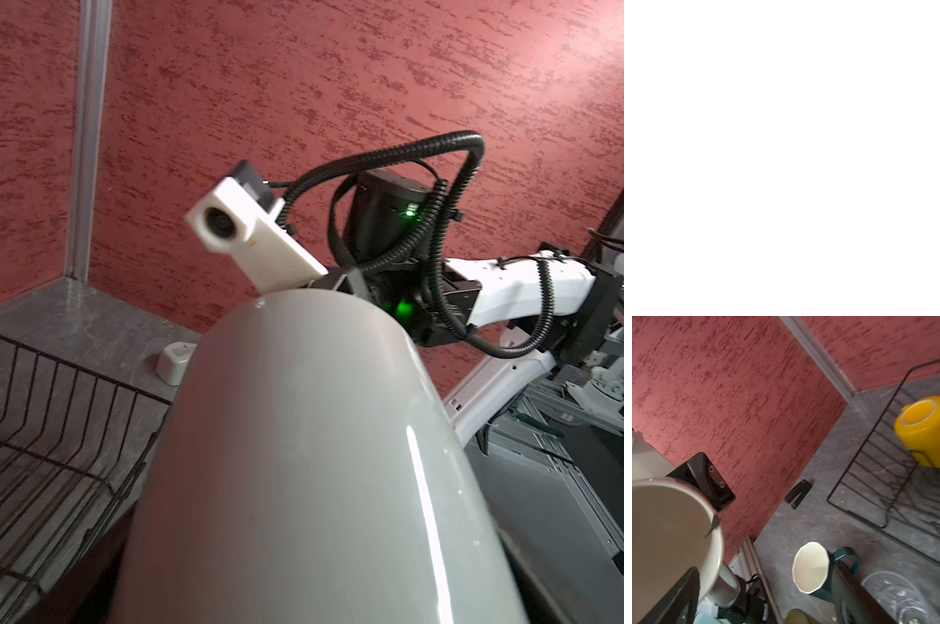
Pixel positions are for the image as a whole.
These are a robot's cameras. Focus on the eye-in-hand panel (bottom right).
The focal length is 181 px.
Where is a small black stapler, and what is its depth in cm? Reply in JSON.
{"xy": [799, 493], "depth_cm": 63.3}
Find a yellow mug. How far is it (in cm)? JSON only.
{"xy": [935, 432], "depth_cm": 28.8}
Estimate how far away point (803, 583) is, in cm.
33.8
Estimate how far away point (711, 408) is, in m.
0.643
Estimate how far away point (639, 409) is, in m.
0.582
